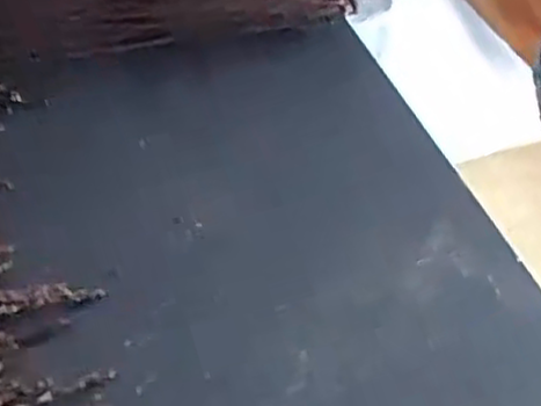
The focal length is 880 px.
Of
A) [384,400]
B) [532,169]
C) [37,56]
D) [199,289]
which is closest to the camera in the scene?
[384,400]

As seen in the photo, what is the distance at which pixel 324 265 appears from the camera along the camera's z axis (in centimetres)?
64.9

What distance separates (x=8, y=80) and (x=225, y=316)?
0.958 feet

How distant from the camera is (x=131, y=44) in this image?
0.752m

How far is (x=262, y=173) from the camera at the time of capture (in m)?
0.727

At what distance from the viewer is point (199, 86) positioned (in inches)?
29.46

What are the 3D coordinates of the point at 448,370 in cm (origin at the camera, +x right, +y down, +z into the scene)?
(11.5, 10.7, 56.5)

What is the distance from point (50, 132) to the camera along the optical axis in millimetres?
716

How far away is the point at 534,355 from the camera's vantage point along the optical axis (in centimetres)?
57.0

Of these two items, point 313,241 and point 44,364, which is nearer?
point 44,364

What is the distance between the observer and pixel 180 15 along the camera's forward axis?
74.6 centimetres

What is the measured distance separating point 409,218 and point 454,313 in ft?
0.312

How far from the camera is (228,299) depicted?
2.048ft

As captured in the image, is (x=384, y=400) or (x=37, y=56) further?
(x=37, y=56)

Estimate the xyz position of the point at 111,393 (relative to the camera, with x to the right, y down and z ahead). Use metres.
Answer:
(-0.095, 0.115, 0.550)

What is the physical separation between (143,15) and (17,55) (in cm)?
10.6

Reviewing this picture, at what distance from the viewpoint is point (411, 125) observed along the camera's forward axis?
2.270 ft

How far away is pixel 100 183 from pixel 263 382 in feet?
0.762

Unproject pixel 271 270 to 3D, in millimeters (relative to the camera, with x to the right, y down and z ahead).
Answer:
(1, 49, 646)

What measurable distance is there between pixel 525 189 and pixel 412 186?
105.7 cm

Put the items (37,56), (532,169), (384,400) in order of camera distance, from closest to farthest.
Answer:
(384,400)
(37,56)
(532,169)

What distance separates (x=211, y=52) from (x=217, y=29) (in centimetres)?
2.1

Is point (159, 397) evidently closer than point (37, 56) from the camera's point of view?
Yes
